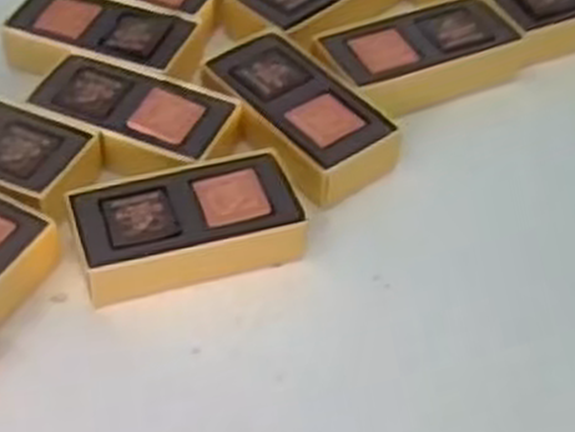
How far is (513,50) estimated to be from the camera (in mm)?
606

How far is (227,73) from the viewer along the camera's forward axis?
57.9 centimetres

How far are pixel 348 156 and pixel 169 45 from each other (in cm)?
13.3

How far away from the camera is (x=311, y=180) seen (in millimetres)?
534

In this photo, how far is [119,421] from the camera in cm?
45.4

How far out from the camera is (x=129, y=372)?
0.47 metres

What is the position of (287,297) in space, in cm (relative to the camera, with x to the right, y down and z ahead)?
(0.0, 4.1, 51.0)

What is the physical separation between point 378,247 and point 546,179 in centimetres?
10.5

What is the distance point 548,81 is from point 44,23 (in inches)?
11.87

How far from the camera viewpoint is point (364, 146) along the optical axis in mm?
548

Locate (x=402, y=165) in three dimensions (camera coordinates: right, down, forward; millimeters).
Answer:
(63, -28, 565)

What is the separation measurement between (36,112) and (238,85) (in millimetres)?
116

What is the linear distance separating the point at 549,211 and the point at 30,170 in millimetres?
279

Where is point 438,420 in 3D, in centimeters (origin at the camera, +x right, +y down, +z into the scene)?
(6.9, 9.4, 46.8)

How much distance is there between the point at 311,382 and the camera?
479 millimetres

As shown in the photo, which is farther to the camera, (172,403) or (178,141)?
(178,141)

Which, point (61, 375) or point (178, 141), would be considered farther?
point (178, 141)

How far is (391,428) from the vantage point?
464 millimetres

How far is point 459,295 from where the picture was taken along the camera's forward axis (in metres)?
0.52

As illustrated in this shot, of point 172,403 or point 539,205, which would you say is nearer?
point 172,403

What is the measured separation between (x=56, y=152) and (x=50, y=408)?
5.66 inches
